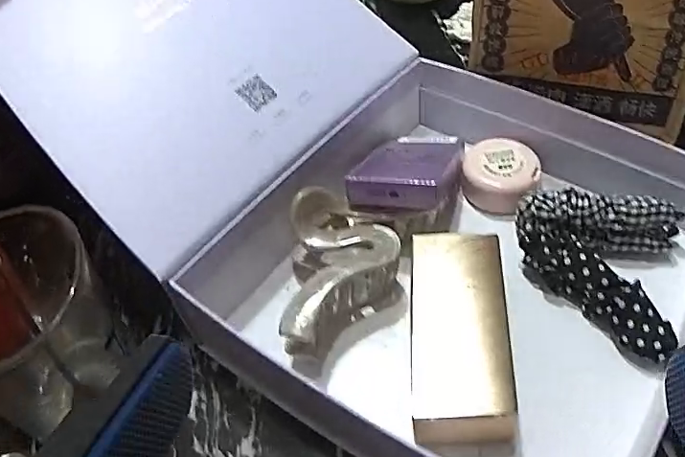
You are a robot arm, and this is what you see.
the smooth gold bar width estimate: 44 millimeters.
